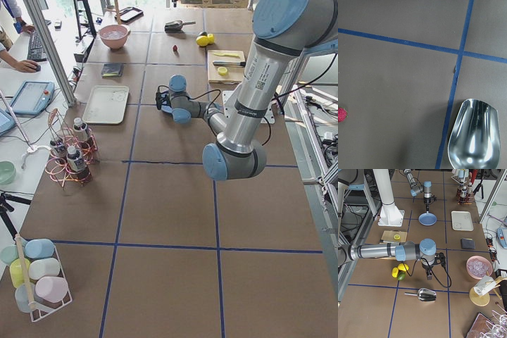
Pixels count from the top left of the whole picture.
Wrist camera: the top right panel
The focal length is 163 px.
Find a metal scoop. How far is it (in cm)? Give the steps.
Position in the image: (475, 135)
Endpoints: (451, 133), (499, 133)
Size in the image = 499 - 451 = 48 px
Actual size ≈ 9.6 cm
Distance from the camera = focal length × actual size / size in the image = 163 × 9.6 / 48 = 32.6 cm
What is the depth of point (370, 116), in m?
0.363
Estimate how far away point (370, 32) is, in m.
0.369
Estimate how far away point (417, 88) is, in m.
0.358
